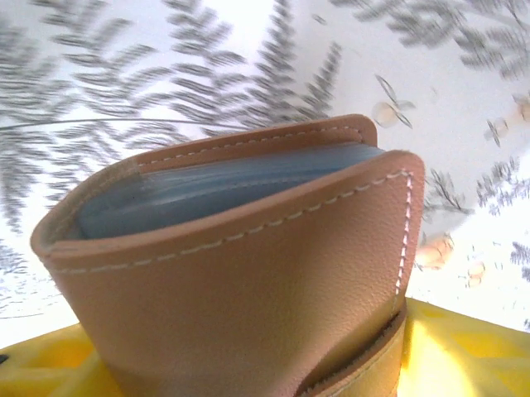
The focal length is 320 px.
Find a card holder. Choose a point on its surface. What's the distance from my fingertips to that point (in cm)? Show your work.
Where the fingertips would meet: at (274, 316), depth ≈ 9.4 cm
Card holder: at (249, 282), depth ≈ 5.7 cm
Ahead = object depth - fingertip depth = 5.7 - 9.4 = -3.7 cm
Right of the fingertips ≈ -0.5 cm
Down from the fingertips ≈ -2.0 cm
Straight-line distance = √(ahead² + right² + down²) = √((-3.7)² + (-0.5)² + (-2.0)²) = 4.2 cm
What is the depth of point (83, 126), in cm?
10.2
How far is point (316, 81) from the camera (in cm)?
11.1
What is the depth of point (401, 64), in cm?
11.5
